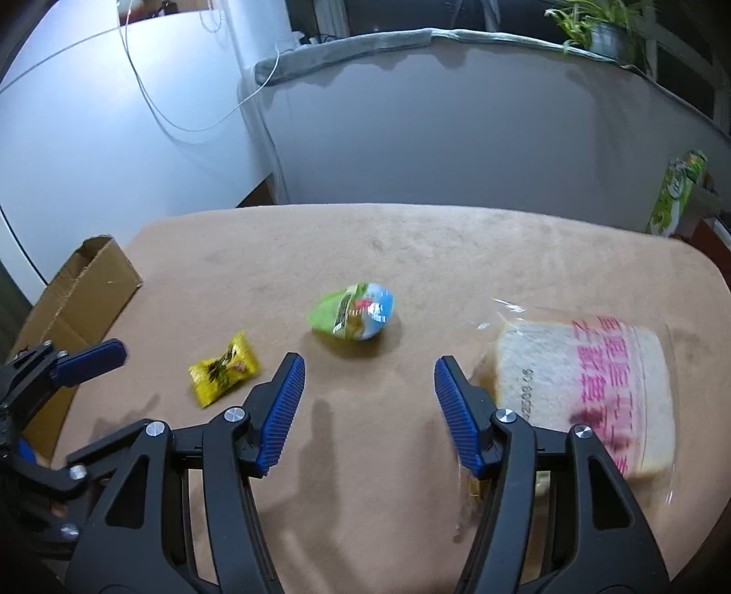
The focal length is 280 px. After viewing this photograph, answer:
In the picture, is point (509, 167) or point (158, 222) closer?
point (158, 222)

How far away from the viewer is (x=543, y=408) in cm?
8.1

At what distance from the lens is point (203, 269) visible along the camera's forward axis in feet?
0.744

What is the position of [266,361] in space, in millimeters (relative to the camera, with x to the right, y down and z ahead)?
(-59, 43, 154)

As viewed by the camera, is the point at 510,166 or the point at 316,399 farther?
the point at 510,166

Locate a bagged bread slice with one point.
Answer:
(585,393)

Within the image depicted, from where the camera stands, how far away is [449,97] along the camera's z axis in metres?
0.469

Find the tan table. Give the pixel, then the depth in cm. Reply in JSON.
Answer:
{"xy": [411, 247], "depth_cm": 20.2}

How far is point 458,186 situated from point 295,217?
0.484 meters

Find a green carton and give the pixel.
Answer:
(679, 192)

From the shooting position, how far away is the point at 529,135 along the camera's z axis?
0.468 meters

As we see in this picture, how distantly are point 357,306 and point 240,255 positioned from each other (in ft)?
0.464

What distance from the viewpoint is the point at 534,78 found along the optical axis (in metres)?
0.375

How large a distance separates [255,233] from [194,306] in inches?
3.61

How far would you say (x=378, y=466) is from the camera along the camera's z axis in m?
0.107

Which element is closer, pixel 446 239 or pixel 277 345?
pixel 277 345

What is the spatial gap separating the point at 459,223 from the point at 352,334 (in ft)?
0.433

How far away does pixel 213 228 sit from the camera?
277mm

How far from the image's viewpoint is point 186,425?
0.126 metres

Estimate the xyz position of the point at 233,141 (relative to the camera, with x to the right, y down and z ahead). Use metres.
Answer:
(-0.322, -0.354, 0.556)
